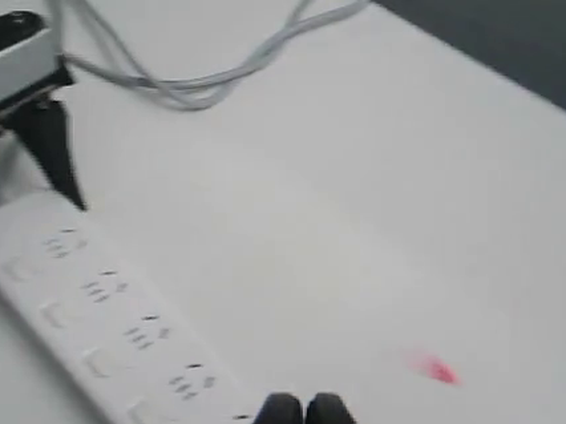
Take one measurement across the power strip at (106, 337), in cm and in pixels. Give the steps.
Actual span ≈ 7.5 cm
Edge pixels: (69, 371), (158, 292)
Apparent span = √((158 − 69)² + (371 − 292)²) = 119 px
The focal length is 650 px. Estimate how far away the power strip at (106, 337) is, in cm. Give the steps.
Distance = focal length × actual span ÷ apparent span = 650 × 7.5 ÷ 119 = 41.0 cm
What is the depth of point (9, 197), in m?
0.473
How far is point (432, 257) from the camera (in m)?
0.485
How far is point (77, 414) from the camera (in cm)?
39.7
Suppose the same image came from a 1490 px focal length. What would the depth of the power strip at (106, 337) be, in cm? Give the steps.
Distance = focal length × actual span ÷ apparent span = 1490 × 7.5 ÷ 119 = 93.9 cm
